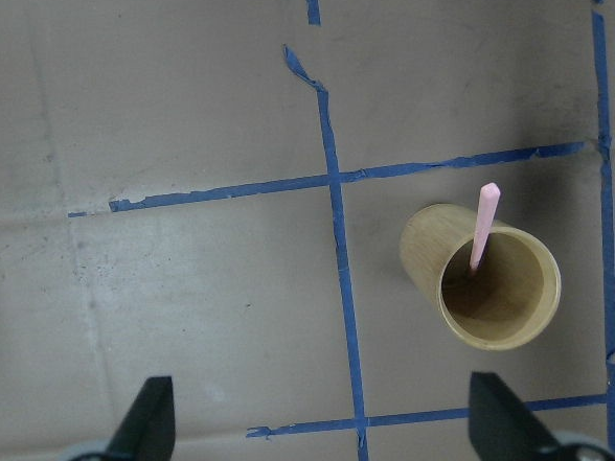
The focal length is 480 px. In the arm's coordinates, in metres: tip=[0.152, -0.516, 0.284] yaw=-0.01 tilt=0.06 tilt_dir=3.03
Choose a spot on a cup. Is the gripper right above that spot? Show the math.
Cup: at (497, 308)
Where the gripper would land: (314, 246)
Offset right in the image ≈ 0.136 m
Offset up in the image ≈ -0.035 m
Image right, in the arm's axes = (cos(yaw), sin(yaw)) = (cos(-0.01), sin(-0.01)) = (1.000, -0.010)
Image up, in the arm's axes = (-sin(yaw), cos(yaw)) = (0.010, 1.000)
Move = offset right × image right + offset up × image up = 0.136 × (1.000, -0.010) + (-0.035) × (0.010, 1.000) = (0.136, -0.036) m
Goal = tip + move = (0.152, -0.516) + (0.136, -0.036) = (0.288, -0.552) m
Distance to move = √(0.136² + (-0.036)²) = 0.141 m
Lined up (within 0.02 m)? 0.141 ≥ 0.02, so no
